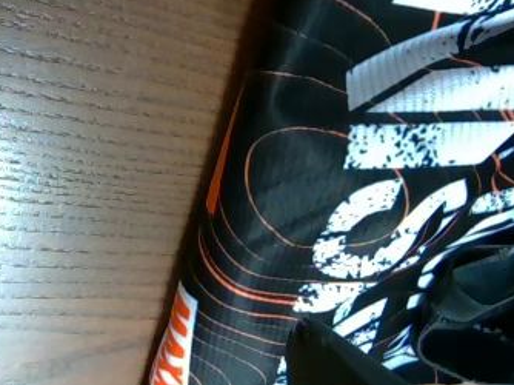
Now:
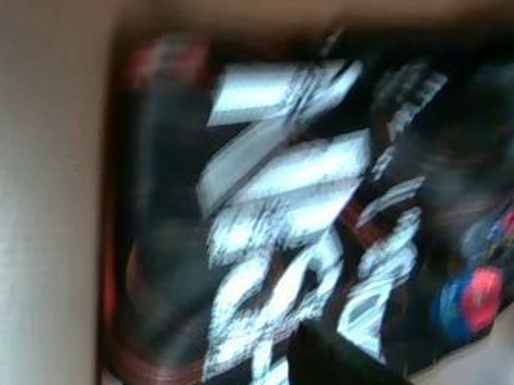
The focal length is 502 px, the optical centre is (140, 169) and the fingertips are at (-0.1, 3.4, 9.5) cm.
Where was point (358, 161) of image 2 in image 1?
out of view
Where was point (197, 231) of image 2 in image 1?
[332, 135]
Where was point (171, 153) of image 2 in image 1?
[327, 37]
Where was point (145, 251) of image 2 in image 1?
[266, 146]
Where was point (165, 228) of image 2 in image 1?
[296, 123]
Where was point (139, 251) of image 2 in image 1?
[258, 146]
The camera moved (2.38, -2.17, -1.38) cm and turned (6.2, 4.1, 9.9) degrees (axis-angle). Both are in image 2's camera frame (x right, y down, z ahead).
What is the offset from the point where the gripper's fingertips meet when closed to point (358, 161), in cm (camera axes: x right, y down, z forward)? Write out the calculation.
Same point in image 1: out of view, so can't triangulate
Depth by eye ≈ 17.2 cm
Right of the camera = (x - centre x) · depth / focal length = (358 - 140) · 17.2 / 502 = 7.5 cm
Down from the camera = (y - centre y) · depth / focal length = (161 - 169) · 17.2 / 502 = -0.3 cm
From the fingertips = (right, down, depth) - fingertips = (7.5, -0.3, 17.2) - (-0.1, 3.4, 9.5) = (7.6, -3.7, 7.7) cm
Between the fingers? no
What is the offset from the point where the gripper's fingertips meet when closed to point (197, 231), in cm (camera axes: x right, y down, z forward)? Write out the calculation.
Same point in image 1: (332, 135)
Lens distortion: small
Without the rotation = (332, 135) rotated by (-6.2, -4.1, -9.9) degrees = (287, 161)
Parallax in x = 287 - 197 = 90 px
Pixels from centre = 287 - 140 = 147 px
Depth = (focal length · move right - pixels from centre · move ahead) / parallax = (502 · 2.38 - 147 · (-1.38)) / 90 = (1194.76 - (-202.86)) / 90 = 1397.62 / 90 = 15.5 cm
Right of the camera = (x - centre x) · depth / focal length = (197 - 140) · 15.5 / 502 = 1.8 cm
Down from the camera = (y - centre y) · depth / focal length = (231 - 169) · 15.5 / 502 = 1.9 cm
From the fingertips = (right, down, depth) - fingertips = (1.8, 1.9, 15.5) - (-0.1, 3.4, 9.5) = (1.9, -1.5, 6.0) cm
Between the fingers? no
